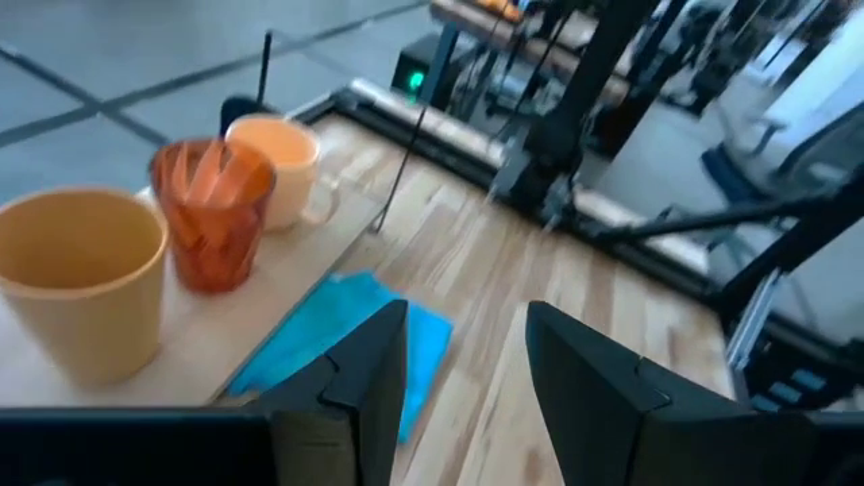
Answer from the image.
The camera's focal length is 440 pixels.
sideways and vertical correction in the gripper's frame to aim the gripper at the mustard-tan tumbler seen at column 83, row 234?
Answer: left: 236 mm, down: 32 mm
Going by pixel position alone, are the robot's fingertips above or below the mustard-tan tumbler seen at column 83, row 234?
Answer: below
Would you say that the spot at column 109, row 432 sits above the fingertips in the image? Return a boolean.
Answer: false
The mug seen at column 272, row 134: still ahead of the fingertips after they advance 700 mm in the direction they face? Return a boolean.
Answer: false
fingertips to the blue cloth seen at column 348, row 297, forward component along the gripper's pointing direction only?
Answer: 323 mm
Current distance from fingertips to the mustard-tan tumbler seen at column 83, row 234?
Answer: 290 mm
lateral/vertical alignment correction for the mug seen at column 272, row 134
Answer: left: 178 mm, up: 11 mm
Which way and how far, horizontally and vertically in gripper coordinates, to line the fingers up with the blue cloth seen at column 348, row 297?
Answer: left: 103 mm, down: 155 mm
